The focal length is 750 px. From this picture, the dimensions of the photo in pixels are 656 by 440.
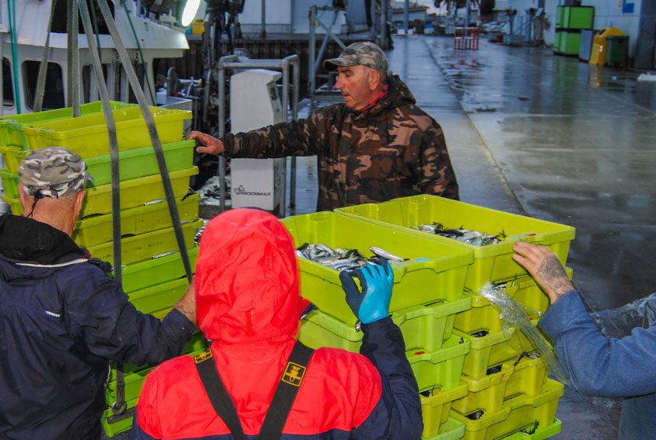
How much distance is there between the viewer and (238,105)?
838 centimetres

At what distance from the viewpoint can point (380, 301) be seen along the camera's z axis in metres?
2.49

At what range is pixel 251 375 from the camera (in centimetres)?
206

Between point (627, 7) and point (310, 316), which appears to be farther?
point (627, 7)

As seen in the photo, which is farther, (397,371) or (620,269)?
(620,269)

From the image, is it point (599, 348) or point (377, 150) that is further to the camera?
point (377, 150)

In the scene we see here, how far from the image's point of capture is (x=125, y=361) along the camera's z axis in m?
2.80

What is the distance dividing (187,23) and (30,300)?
346 inches

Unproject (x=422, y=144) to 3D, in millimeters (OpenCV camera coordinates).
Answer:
(593, -474, 4900)

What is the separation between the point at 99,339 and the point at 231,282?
930mm

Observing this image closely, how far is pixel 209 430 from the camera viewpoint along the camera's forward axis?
6.68ft

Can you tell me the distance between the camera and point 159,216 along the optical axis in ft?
13.8

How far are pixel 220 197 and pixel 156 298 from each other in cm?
450

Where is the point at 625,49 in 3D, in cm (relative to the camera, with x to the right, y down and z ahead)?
(1115, -641, 2992)

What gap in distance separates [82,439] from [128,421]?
4.67 feet

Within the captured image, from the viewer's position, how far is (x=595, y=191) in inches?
435

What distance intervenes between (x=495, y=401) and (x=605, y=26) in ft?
111

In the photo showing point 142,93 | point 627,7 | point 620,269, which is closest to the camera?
point 142,93

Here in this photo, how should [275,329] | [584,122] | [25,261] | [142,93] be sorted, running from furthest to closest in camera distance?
[584,122], [142,93], [25,261], [275,329]

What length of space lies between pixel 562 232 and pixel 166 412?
6.12 ft

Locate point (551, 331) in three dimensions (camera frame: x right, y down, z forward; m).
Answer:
(0.72, 0.36, 2.52)

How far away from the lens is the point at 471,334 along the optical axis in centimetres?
299

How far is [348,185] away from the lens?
16.6 ft
